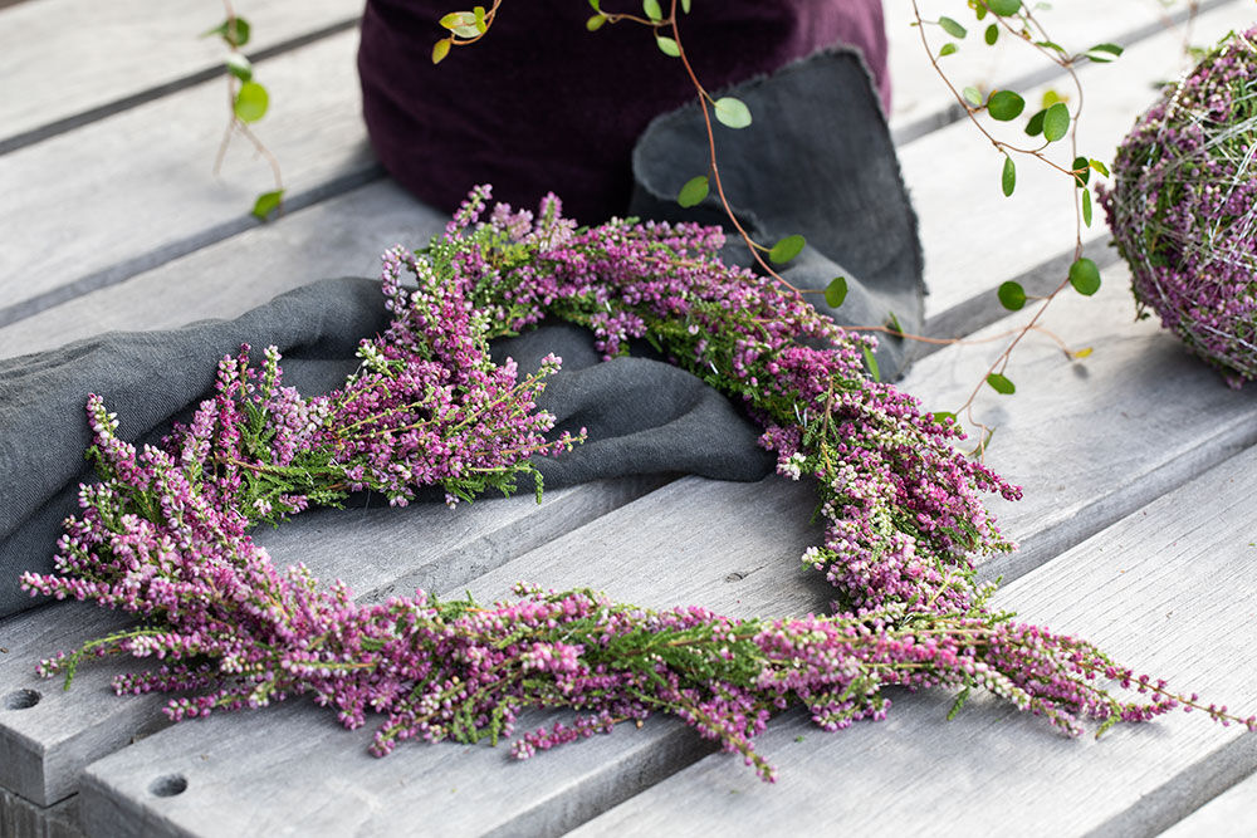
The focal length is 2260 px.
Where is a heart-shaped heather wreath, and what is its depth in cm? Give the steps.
Position in the image: (489, 442)
Edge pixels: (84, 495), (1255, 724)
Span in pixels = √((1255 − 84)² + (724 − 495)²) = 1193 px
True span ≈ 35.0 cm
Distance = focal length × true span ÷ span in pixels = 2260 × 35.0 ÷ 1193 = 66.3 cm
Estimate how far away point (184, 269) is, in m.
0.853
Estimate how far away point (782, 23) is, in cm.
82.8
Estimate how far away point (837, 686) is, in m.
0.634
